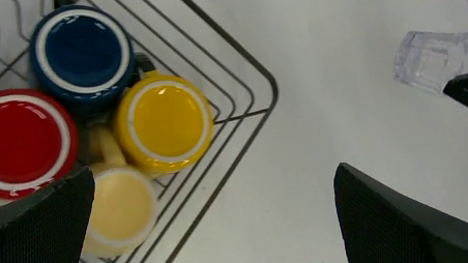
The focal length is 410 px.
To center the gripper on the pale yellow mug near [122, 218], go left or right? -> Left.
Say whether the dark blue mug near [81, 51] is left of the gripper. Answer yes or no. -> Yes.
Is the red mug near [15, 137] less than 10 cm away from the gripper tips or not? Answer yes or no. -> No.
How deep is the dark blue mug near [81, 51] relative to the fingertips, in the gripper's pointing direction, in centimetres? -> 16.9 cm.
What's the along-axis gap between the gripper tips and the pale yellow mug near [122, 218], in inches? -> 2.0 in.
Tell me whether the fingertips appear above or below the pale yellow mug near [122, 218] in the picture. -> Above.
